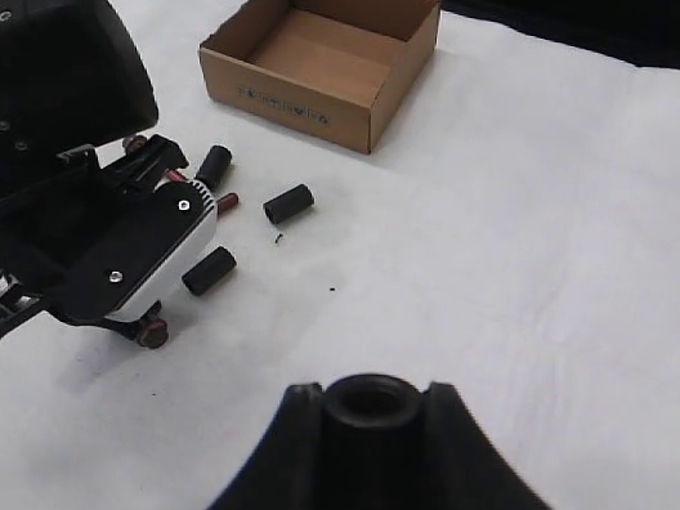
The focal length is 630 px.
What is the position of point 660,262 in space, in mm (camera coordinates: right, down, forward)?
(216, 5, 420)

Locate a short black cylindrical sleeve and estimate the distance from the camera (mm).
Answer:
(367,461), 101 mm

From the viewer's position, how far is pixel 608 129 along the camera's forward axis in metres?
0.478

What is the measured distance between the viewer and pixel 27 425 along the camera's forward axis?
14.90 inches

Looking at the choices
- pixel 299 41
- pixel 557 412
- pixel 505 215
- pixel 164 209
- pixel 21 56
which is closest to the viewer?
pixel 21 56

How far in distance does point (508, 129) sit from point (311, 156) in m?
0.153

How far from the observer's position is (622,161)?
0.462m

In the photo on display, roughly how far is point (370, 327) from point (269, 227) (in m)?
0.102

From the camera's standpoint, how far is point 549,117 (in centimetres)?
48.5

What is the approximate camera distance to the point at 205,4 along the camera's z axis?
1.822ft

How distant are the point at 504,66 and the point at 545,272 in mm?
193

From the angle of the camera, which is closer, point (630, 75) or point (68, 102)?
point (68, 102)

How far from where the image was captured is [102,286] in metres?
0.272

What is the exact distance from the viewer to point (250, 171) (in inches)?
18.36

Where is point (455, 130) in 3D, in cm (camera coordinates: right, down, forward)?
(8.9, -9.6, 48.1)

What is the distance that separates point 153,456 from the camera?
36.8cm

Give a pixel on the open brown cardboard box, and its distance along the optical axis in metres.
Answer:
[290, 102], 0.463 metres

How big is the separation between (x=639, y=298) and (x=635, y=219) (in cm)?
6.2
